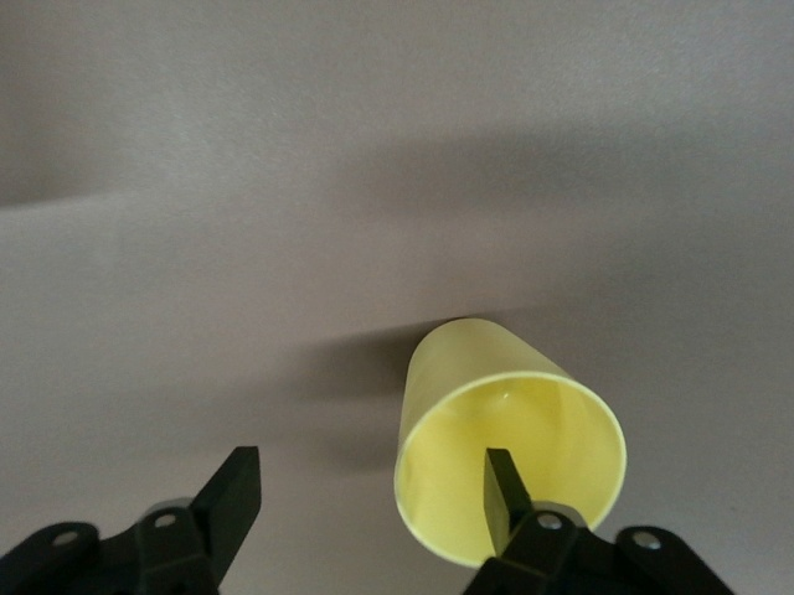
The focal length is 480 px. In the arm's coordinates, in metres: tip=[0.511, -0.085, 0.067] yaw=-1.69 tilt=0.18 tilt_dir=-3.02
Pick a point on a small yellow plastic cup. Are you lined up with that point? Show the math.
Small yellow plastic cup: pixel (486, 402)
Spot straight below the gripper: (373, 392)
Gap right in the image ≈ 0.055 m
Gap up in the image ≈ -0.007 m
Image right, in the arm's axes = (cos(yaw), sin(yaw)) = (cos(-1.69), sin(-1.69)) = (-0.119, -0.993)
Image up, in the arm's axes = (-sin(yaw), cos(yaw)) = (0.993, -0.119)
Move = gap right * image right + gap up * image up = 0.055 * (-0.119, -0.993) + (-0.007) * (0.993, -0.119) = (-0.013, -0.054) m
Target = tip + move = (0.511, -0.085) + (-0.013, -0.054) = (0.498, -0.139) m
Distance to move = sqrt((-0.013)^2 + (-0.054)^2) = 0.056 m
Lined up (within 0.02 m)? 0.056 >= 0.02, so no
